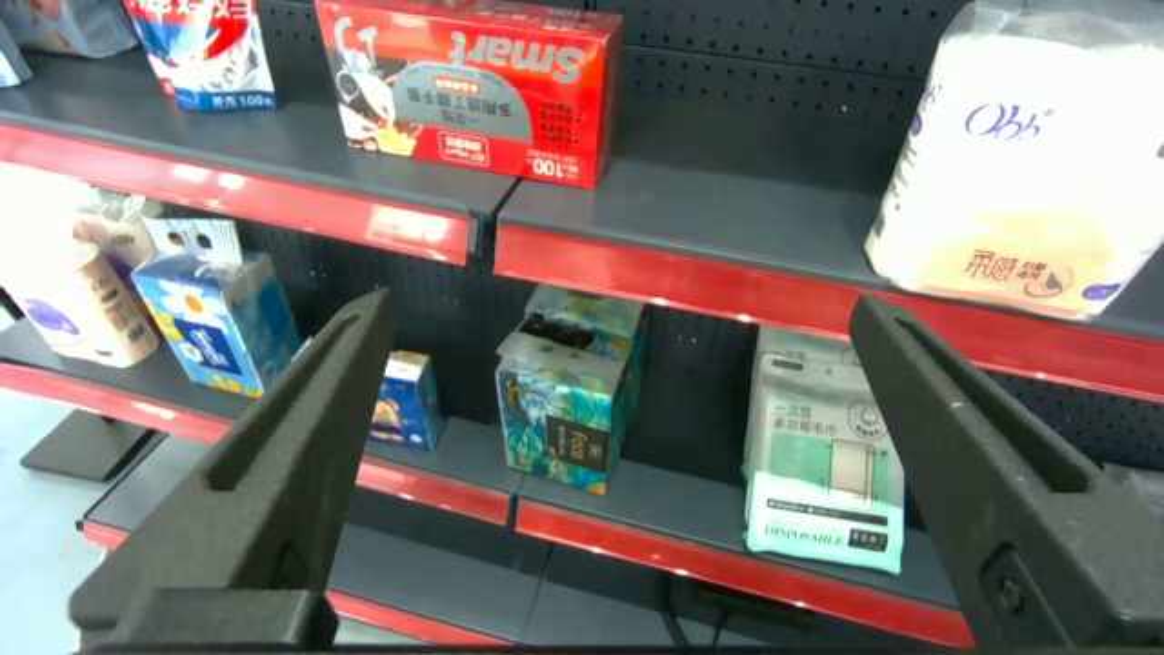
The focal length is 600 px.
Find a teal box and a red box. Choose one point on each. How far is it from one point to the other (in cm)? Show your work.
Teal box: at (215, 302), depth ≈ 66.6 cm
Red box: at (475, 80), depth ≈ 45.9 cm
Difference in the image plane ≈ 36.4 cm
Depth difference = 66.6 - 45.9 = 20.7 cm
Total distance = √(difference in the image plane² + depth difference²) = √(36.4² + 20.7²) = 41.9 cm
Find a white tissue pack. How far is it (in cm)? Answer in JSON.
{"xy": [1021, 224], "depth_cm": 36.9}
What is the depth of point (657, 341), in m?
0.813
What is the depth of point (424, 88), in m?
0.473
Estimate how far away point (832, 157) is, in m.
0.561
